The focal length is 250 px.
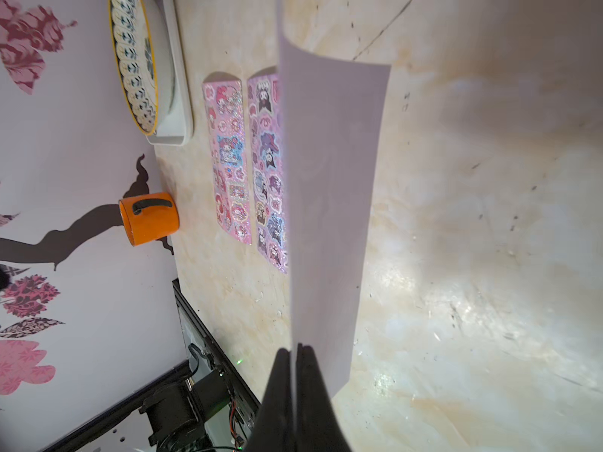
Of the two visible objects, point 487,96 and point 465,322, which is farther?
point 465,322

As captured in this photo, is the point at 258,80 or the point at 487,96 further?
the point at 258,80

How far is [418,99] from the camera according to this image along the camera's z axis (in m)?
0.134

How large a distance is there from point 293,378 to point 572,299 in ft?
0.406

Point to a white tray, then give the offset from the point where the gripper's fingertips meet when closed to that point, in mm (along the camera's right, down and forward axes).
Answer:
(182, 96), offset (-153, -205, 224)

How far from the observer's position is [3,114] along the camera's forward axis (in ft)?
1.294

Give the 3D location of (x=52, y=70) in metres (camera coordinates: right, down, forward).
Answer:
(-0.436, -0.254, 0.417)

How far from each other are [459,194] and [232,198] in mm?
239

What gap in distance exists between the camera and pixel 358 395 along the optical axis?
0.236 metres

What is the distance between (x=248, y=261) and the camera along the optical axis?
1.070ft

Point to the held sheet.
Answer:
(331,195)

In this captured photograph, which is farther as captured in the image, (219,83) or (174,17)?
(174,17)

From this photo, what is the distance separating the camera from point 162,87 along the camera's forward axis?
0.313 meters

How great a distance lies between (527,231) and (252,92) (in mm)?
218

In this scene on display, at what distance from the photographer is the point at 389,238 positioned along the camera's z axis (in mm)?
169

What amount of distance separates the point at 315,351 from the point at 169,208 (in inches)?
18.65

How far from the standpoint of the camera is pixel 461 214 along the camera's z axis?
135mm

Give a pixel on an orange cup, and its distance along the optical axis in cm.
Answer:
(148, 218), 45.5 cm

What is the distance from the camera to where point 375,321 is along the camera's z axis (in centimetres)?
19.7

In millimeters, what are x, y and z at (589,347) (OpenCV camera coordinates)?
(122, 48, 114)
